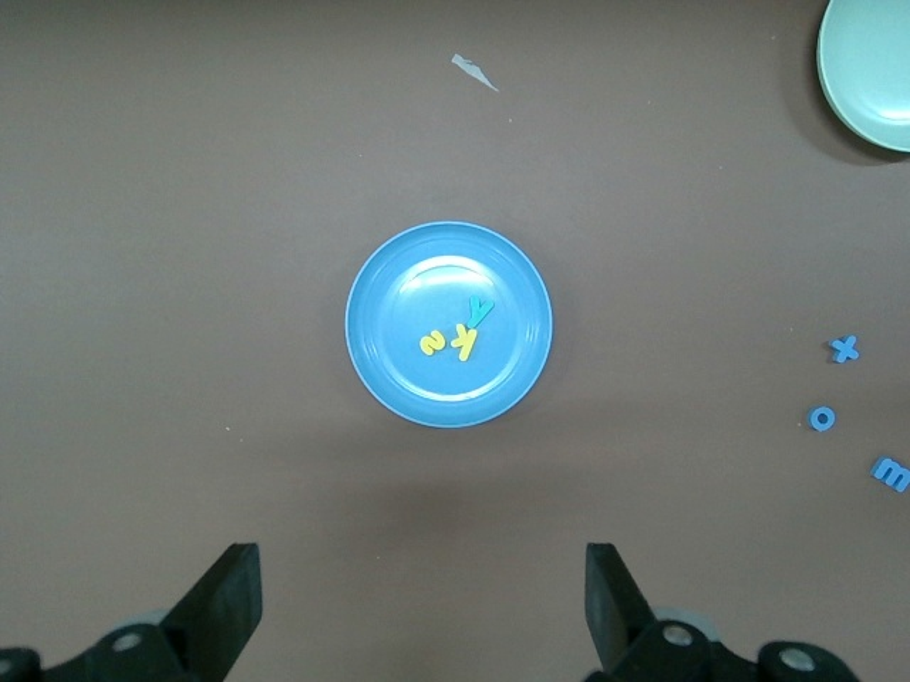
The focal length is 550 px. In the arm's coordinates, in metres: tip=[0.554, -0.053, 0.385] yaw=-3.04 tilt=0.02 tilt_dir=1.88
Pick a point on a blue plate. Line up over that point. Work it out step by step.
Blue plate: at (450, 316)
Going straight down, the gripper lands at: (448, 368)
Offset right in the picture ≈ 0.003 m
Offset up in the picture ≈ 0.052 m
Picture right, in the arm's axes = (cos(yaw), sin(yaw)) = (cos(-3.04), sin(-3.04)) = (-0.995, -0.101)
Picture up, in the arm's axes = (-sin(yaw), cos(yaw)) = (0.101, -0.995)
Move = offset right × picture right + offset up × picture up = 0.003 × (-0.995, -0.101) + 0.052 × (0.101, -0.995) = (0.002, -0.052) m
Target = tip + move = (0.554, -0.053) + (0.002, -0.052) = (0.556, -0.105) m
Length of the move = √(0.002² + (-0.052)²) = 0.052 m
Lined up already (within 0.02 m)? 0.052 ≥ 0.02, so no
